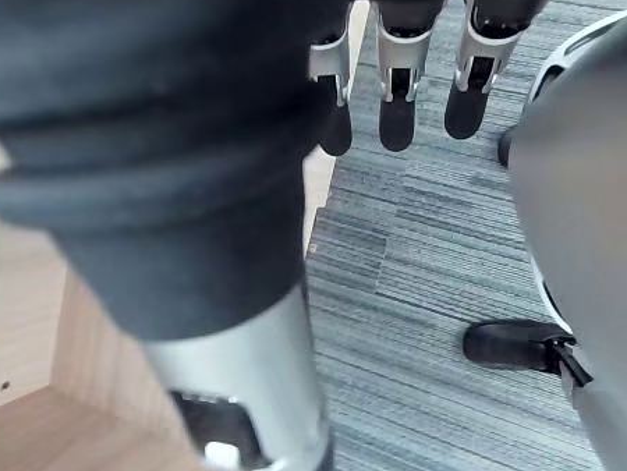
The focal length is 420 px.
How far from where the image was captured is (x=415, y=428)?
60.9 centimetres

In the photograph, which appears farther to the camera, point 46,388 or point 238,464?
point 46,388

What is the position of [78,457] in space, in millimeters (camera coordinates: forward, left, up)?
(577, 307, -293)

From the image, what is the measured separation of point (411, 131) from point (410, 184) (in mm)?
418

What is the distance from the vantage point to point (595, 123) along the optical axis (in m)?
0.135

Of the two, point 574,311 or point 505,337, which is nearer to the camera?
point 574,311

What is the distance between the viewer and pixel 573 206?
14.9cm

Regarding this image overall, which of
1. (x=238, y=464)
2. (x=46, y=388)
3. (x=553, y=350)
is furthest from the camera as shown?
(x=46, y=388)

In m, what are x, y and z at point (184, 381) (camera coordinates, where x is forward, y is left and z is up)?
(0.066, 0.019, -0.022)

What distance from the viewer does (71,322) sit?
718 mm

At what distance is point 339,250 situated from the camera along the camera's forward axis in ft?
2.084

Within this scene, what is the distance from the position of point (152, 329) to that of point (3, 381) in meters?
0.766

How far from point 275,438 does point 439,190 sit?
54.6 centimetres

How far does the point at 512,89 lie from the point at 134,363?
68.1 centimetres

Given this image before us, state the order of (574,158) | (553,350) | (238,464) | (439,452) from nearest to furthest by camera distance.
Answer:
(238,464) → (574,158) → (553,350) → (439,452)

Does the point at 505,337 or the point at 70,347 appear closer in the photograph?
the point at 505,337

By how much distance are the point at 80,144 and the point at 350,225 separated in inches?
22.99

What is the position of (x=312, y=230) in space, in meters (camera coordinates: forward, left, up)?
(0.650, 0.000, 0.008)

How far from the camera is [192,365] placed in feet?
0.204

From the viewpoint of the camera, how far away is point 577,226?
0.148 metres

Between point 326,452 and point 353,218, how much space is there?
1.793 ft

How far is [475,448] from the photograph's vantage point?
582mm

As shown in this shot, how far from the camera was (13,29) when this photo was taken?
43 mm
